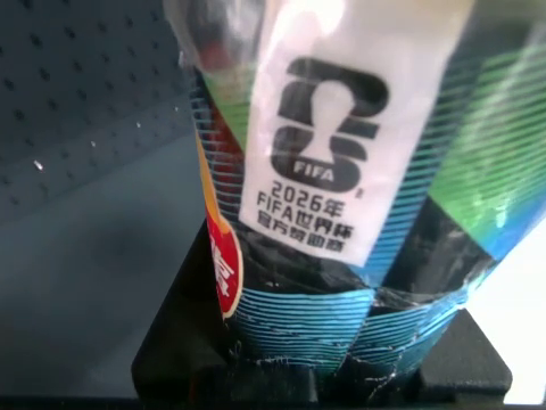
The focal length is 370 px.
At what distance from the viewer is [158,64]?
0.346m

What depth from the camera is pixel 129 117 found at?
0.352 metres

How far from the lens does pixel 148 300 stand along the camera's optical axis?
0.945ft

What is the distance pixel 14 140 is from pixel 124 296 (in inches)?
5.57

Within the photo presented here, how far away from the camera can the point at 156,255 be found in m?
0.317

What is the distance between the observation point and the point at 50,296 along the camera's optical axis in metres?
0.270

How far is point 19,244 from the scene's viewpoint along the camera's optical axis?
291 mm

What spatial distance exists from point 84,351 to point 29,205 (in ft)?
0.456

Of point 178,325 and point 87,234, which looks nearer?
point 178,325

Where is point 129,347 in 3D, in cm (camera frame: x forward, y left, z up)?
(26.0, 10.1, -10.0)

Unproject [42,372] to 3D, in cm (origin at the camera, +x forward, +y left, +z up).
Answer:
(23.5, 14.7, -10.7)

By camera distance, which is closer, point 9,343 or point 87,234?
point 9,343

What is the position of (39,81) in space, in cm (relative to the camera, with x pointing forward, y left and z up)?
(26.4, 16.6, 8.8)

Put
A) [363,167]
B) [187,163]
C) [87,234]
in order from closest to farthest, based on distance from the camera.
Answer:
[363,167] < [87,234] < [187,163]

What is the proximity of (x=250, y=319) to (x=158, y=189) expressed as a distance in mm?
329

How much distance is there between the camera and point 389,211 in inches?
1.81

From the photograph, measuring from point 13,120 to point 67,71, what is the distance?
0.053m

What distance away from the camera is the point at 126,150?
14.72 inches

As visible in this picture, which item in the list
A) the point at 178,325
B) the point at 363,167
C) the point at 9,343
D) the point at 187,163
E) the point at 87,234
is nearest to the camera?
the point at 363,167

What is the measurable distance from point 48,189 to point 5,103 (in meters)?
0.087

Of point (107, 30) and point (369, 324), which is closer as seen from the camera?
point (369, 324)

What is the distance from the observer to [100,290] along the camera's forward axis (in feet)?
0.928
